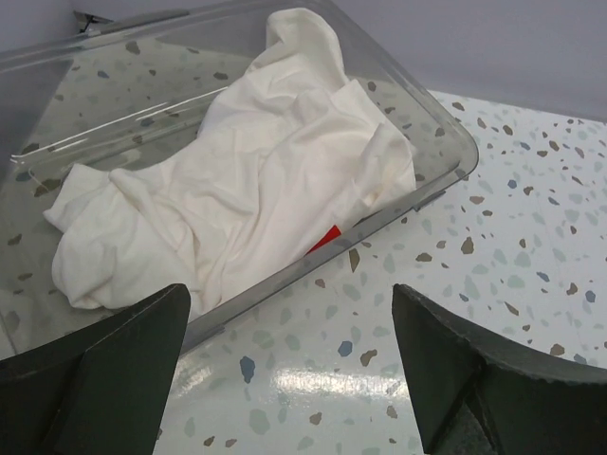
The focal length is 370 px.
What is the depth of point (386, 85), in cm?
42.4
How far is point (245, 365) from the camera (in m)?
0.312
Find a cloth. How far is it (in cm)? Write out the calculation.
Location: (294, 156)
Opposite edges: (63, 292), (361, 89)
Apparent span = sqrt((361 - 63)^2 + (292 - 89)^2) = 361 px
Real span ≈ 35.4 cm
Depth = focal length * real span / apparent span = 370 * 35.4 / 361 = 36.3 cm
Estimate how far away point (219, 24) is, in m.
0.417
